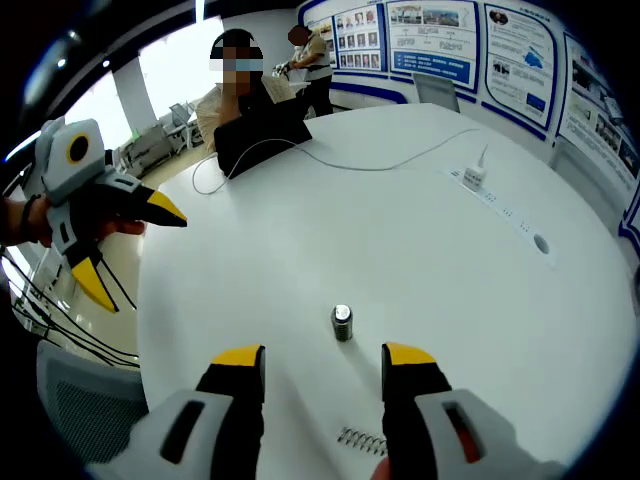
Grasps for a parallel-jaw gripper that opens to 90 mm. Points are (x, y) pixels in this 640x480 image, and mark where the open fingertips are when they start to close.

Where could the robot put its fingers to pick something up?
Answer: [[319, 328], [365, 323]]

